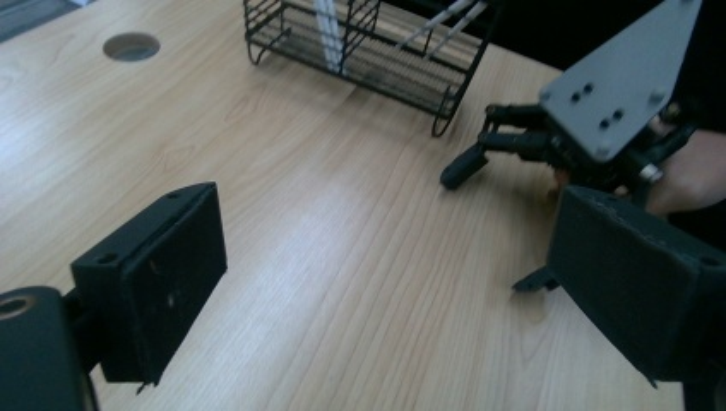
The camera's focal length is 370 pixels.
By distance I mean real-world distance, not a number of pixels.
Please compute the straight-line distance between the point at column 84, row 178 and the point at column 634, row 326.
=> I'd say 12.6 inches.
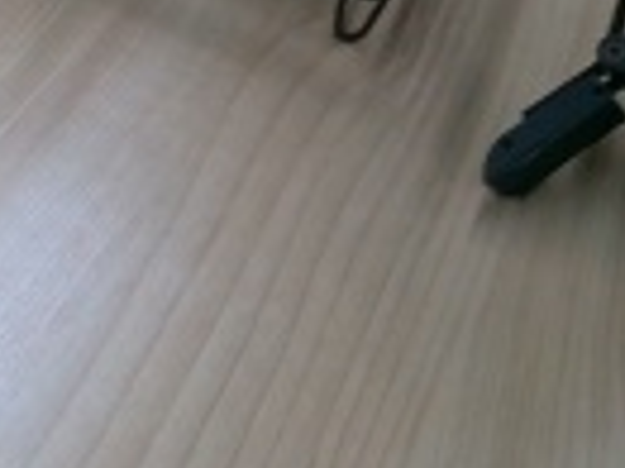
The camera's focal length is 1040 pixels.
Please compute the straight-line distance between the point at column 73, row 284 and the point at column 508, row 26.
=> I'd say 6.7 inches.
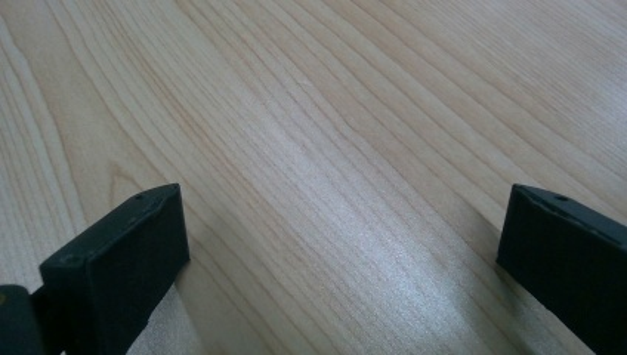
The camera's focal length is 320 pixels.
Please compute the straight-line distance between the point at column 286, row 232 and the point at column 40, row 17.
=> I'd say 6.0 inches.
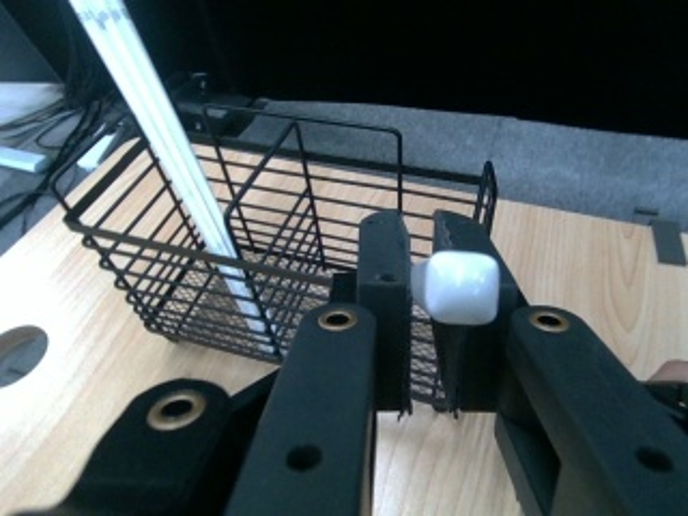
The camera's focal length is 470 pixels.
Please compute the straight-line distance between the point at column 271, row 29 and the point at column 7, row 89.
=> I'd say 53.4 inches.
